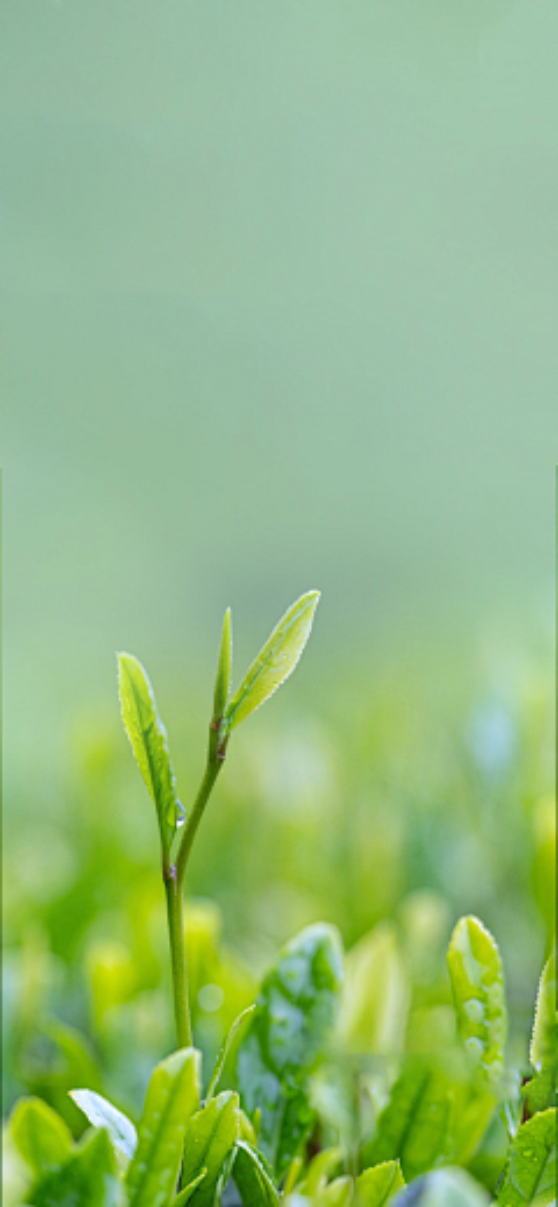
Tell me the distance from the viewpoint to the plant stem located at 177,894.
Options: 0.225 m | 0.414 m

0.225 m

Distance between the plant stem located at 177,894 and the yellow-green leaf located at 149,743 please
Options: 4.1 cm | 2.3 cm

2.3 cm

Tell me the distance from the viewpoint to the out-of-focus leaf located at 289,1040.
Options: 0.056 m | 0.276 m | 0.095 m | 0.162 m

0.276 m

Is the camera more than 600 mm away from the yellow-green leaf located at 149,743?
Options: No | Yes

No

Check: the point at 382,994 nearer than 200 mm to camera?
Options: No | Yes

No

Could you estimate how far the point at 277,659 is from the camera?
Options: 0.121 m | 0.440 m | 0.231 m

0.231 m

